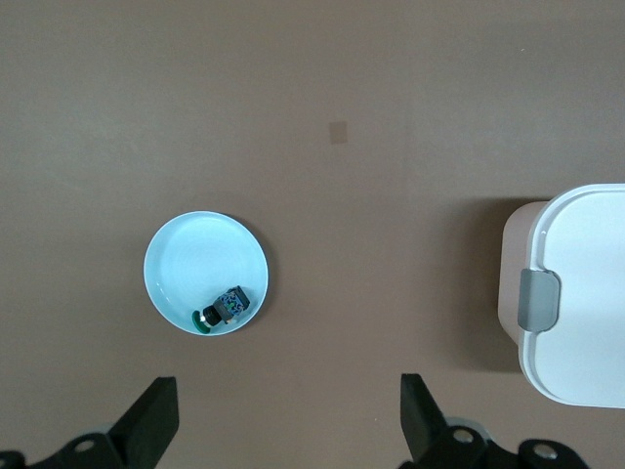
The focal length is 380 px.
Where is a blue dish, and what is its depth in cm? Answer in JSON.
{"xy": [201, 265], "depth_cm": 56.5}
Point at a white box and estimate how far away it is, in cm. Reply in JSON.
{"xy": [586, 293], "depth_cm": 38.0}
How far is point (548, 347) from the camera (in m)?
0.39
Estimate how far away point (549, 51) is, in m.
0.49
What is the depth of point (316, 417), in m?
0.59
